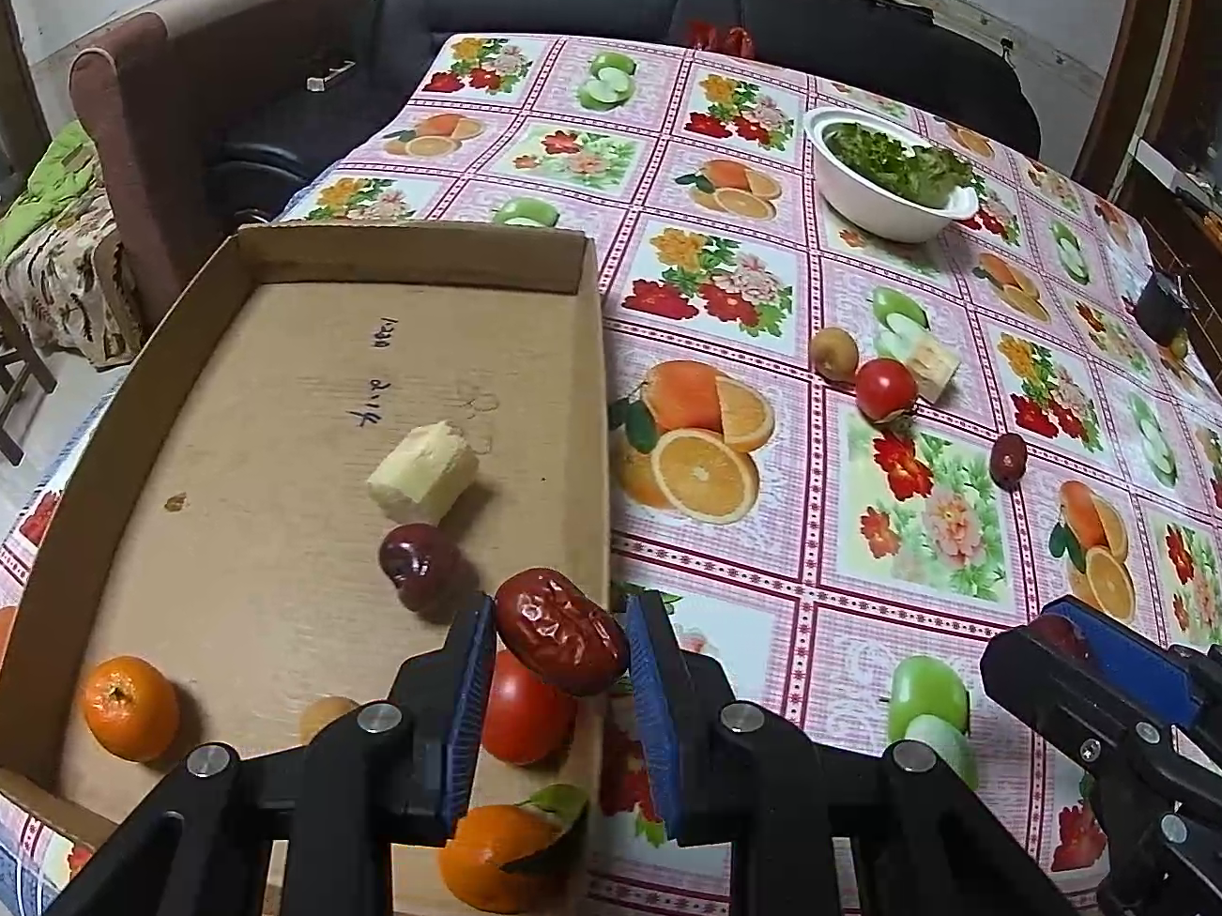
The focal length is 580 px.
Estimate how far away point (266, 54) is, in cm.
104.6
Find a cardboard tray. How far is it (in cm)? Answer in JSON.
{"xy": [256, 590], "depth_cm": 19.0}
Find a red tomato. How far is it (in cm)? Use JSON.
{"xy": [527, 722], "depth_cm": 14.9}
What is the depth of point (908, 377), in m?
0.242
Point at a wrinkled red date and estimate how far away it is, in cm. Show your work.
Pixel: (569, 641)
Edge pixels: (501, 584), (614, 679)
Size in the image = √((614 − 501)² + (679 − 584)²) = 148 px
Physical size ≈ 3.1 cm
Depth = focal length × physical size / size in the image = 580 × 3.1 / 148 = 12.1 cm
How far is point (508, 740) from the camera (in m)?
0.148
